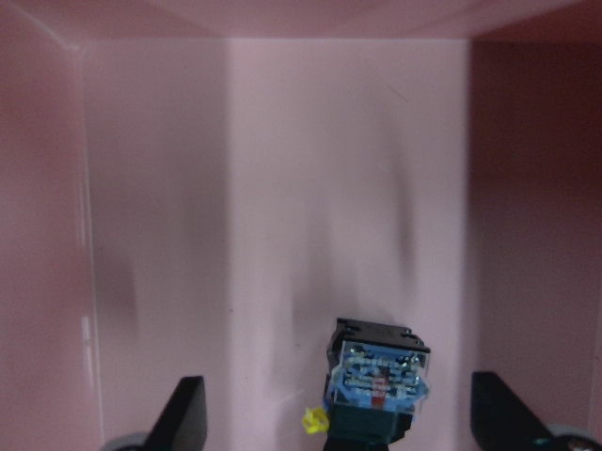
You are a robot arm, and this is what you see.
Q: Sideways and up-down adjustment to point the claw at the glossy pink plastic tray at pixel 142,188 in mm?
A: About 78 mm to the left and 71 mm up.
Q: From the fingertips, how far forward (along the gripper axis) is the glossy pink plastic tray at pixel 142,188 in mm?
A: 25 mm in the pointing direction.
